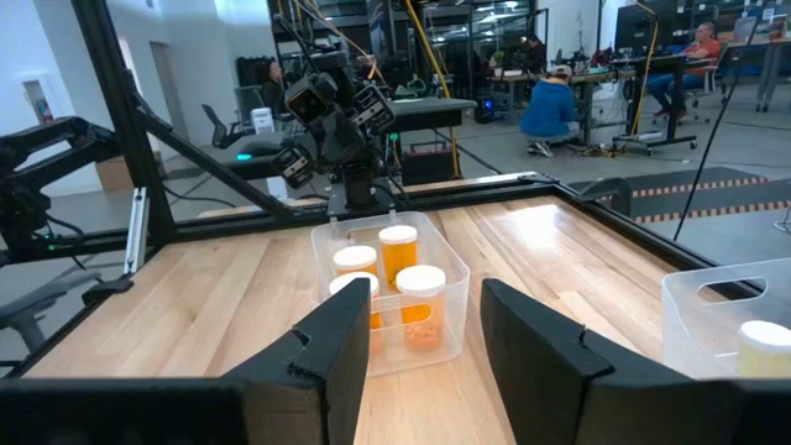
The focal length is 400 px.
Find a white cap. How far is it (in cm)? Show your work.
Position in the image: (422, 278)
Edge pixels: (396, 280), (445, 280)
Apparent size = 445 - 396 = 49 px
Physical size: about 4.3 cm
Distance = focal length * physical size / apparent size = 400 * 4.3 / 49 = 35.1 cm
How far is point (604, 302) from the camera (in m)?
0.418
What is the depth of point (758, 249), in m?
2.046
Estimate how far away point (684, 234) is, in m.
2.277
